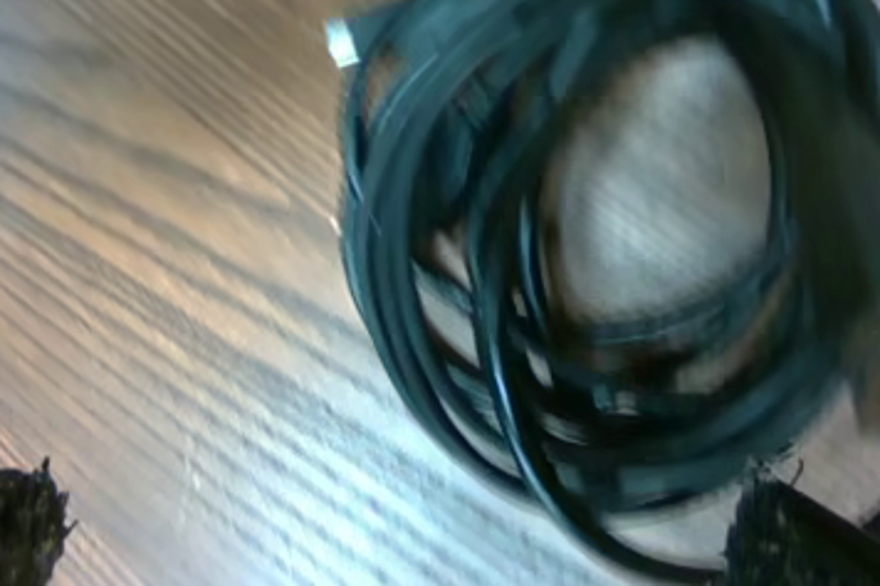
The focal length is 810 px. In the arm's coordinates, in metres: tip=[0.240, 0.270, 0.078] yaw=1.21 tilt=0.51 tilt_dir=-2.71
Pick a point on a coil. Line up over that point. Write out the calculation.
Coil: pixel (656, 250)
Going straight down, the gripper lands at: (523, 381)
Gap right in the image ≈ 0.021 m
Gap up in the image ≈ 0.023 m
Image right, in the arm's axes = (cos(yaw), sin(yaw)) = (cos(1.21), sin(1.21)) = (0.353, 0.936)
Image up, in the arm's axes = (-sin(yaw), cos(yaw)) = (-0.936, 0.353)
Move = gap right * image right + gap up * image up = 0.021 * (0.353, 0.936) + 0.023 * (-0.936, 0.353) = (-0.014, 0.028) m
New position = tip + move = (0.240, 0.270) + (-0.014, 0.028) = (0.226, 0.298) m
Length of the move = sqrt((-0.014)^2 + 0.028^2) = 0.031 m
Lined up before the move (within 0.02 m)? 0.031 >= 0.02, so no
